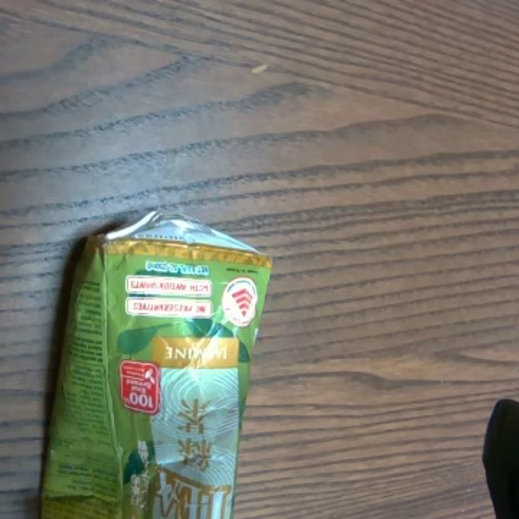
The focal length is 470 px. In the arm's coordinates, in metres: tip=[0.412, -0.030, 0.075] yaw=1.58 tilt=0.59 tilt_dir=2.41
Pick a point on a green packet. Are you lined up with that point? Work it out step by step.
Green packet: pixel (169, 289)
Where the gripper would land: (170, 378)
Offset right in the picture ≈ 0.000 m
Offset up in the picture ≈ 0.025 m
Picture right, in the arm's axes = (cos(yaw), sin(yaw)) = (cos(1.58), sin(1.58)) = (-0.009, 1.000)
Picture up, in the arm's axes = (-sin(yaw), cos(yaw)) = (-1.000, -0.009)
Move = offset right × picture right + offset up × picture up = 0.000 × (-0.009, 1.000) + 0.025 × (-1.000, -0.009) = (-0.025, 0.000) m
New position = tip + move = (0.412, -0.030) + (-0.025, 0.000) = (0.387, -0.030) m
Length of the move = √((-0.025)² + 0.000²) = 0.025 m
Lined up (within 0.02 m)? 0.025 ≥ 0.02, so no
